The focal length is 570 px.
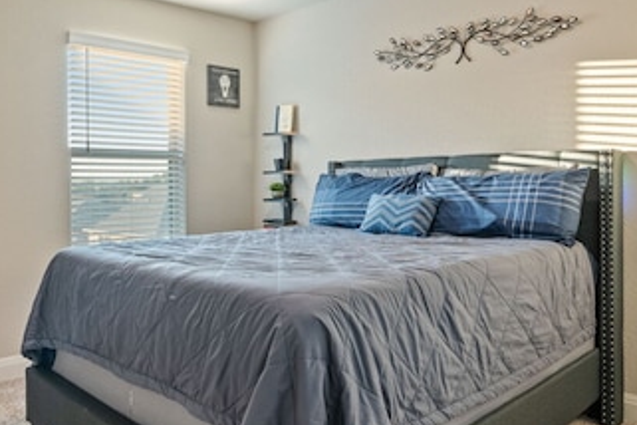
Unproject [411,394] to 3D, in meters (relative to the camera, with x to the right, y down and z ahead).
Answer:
(0.24, 0.49, 1.62)

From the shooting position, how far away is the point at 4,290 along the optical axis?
3212 millimetres

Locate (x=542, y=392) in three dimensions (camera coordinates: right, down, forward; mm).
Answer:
(839, 682, 2373)

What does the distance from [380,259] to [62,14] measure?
2.64m

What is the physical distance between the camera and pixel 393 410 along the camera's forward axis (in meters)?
1.54

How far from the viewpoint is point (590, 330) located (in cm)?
283

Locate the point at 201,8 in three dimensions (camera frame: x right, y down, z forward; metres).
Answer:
(-0.91, -1.56, 4.19)

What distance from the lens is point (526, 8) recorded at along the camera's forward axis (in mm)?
3195

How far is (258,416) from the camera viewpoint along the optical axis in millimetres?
1350

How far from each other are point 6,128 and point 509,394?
9.67ft

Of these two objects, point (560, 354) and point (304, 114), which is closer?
point (560, 354)

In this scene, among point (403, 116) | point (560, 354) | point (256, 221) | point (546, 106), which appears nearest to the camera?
point (560, 354)

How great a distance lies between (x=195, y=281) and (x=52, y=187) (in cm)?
216

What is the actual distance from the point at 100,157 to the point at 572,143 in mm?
2812

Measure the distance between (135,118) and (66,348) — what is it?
209cm

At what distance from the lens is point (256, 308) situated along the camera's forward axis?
1.50 metres

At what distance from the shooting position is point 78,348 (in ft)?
6.78

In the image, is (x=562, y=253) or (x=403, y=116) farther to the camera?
(x=403, y=116)

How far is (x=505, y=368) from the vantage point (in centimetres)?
210

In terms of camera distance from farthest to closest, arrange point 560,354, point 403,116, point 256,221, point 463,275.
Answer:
point 256,221 → point 403,116 → point 560,354 → point 463,275

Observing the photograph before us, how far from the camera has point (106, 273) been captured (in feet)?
6.67

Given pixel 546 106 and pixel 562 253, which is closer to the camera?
pixel 562 253

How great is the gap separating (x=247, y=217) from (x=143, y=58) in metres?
1.53
